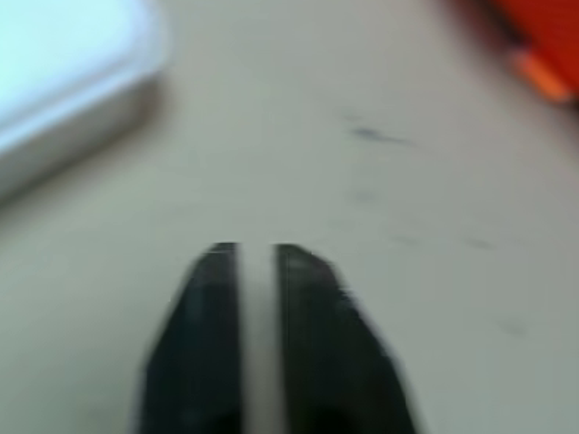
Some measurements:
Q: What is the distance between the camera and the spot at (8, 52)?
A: The z-distance from the camera to the spot at (8, 52) is 12.0cm.
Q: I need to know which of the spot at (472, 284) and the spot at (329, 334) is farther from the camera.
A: Of the spot at (472, 284) and the spot at (329, 334), the one farther from the camera is the spot at (472, 284).
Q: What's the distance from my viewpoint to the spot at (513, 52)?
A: The camera is separated from the spot at (513, 52) by 23.7cm.
